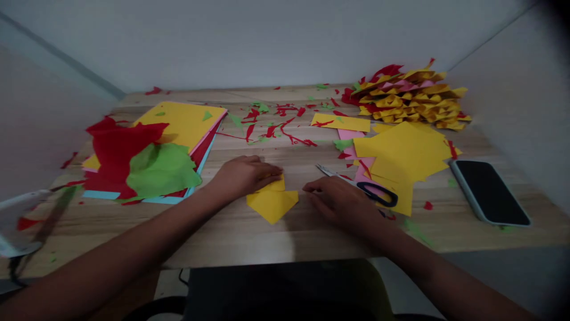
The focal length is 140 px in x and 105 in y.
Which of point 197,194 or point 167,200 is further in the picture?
point 167,200

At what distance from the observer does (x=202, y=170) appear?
0.31m

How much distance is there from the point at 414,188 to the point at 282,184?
26.6 centimetres

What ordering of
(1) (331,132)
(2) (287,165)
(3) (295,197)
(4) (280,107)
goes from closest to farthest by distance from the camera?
(3) (295,197) < (2) (287,165) < (1) (331,132) < (4) (280,107)

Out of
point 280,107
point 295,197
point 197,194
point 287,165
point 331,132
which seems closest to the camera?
point 197,194

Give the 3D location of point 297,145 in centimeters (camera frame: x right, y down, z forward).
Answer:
(3.2, -4.3, 34.0)

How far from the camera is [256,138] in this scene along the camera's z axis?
351 mm

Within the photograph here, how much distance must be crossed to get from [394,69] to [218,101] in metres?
0.55

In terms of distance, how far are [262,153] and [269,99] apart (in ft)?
0.81

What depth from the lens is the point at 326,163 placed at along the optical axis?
313 mm

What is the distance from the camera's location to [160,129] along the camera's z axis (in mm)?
341

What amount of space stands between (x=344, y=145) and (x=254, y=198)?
0.848ft

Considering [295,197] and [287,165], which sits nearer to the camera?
[295,197]

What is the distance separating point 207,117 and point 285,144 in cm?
24.2

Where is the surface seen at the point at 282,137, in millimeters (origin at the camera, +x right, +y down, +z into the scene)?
(-5, -74, 354)

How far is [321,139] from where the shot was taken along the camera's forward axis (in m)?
0.34

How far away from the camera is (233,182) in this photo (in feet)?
0.70

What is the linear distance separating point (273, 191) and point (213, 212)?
0.362ft

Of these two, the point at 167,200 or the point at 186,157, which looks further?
the point at 186,157

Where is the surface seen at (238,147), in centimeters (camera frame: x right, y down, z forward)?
(-11.2, -3.6, 34.0)

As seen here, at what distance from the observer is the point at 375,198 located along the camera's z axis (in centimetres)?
26.7

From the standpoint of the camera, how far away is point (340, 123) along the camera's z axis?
0.37 metres

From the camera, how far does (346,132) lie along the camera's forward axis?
0.35m
